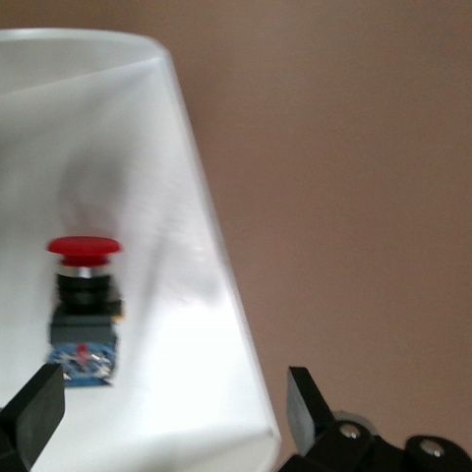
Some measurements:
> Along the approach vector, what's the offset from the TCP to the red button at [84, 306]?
5.9 cm
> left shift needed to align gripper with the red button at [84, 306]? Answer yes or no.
Yes
